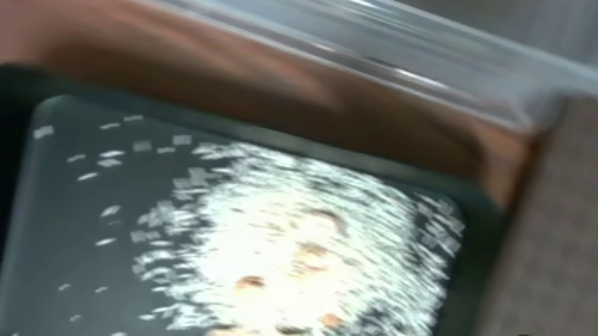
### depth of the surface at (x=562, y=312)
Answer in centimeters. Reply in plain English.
The camera is separated from the surface at (x=562, y=312) by 25.1 centimeters.

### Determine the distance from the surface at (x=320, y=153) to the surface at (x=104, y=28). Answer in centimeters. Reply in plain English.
A straight line from the surface at (x=320, y=153) to the surface at (x=104, y=28) would be 14.0 centimeters long.

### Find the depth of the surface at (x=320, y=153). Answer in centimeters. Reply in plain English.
Relative to the camera, the surface at (x=320, y=153) sits at a depth of 26.2 centimeters.

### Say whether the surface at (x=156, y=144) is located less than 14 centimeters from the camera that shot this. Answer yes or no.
No

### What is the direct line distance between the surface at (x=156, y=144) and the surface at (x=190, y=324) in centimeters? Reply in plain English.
Taking depth into account, the surface at (x=156, y=144) and the surface at (x=190, y=324) are 10.5 centimeters apart.

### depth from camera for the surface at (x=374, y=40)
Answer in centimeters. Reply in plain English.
The surface at (x=374, y=40) lies at roughly 24.8 centimeters from the camera.

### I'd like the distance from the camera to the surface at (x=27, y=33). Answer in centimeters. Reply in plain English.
The surface at (x=27, y=33) sits 27.6 centimeters from the camera.

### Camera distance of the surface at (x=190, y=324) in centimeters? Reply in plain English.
Measured from the camera, the surface at (x=190, y=324) is 26.6 centimeters away.

